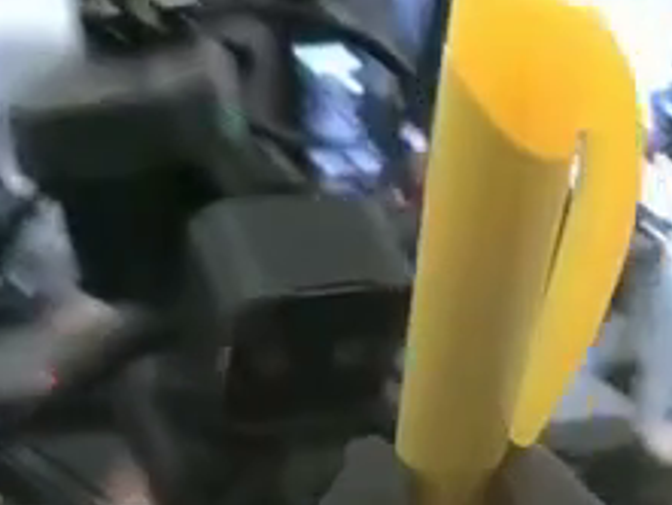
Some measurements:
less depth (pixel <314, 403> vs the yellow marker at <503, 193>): yellow marker at <503, 193>
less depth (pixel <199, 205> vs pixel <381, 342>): pixel <381, 342>
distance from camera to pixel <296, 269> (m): 0.221
